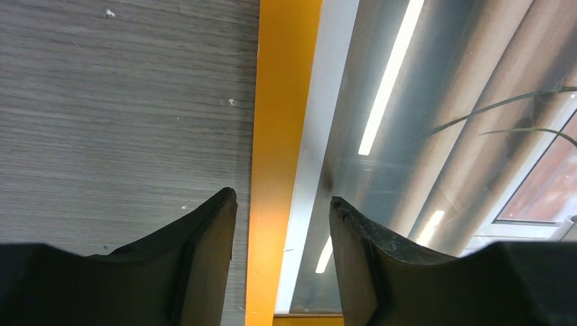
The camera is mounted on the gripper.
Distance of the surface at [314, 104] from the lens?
Roughly 13.5 cm.
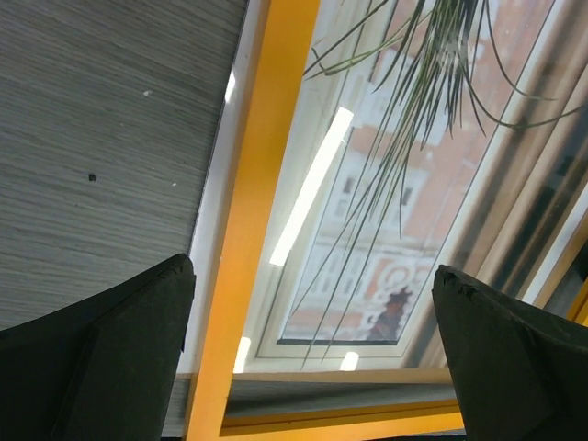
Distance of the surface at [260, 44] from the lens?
Roughly 17.9 cm.
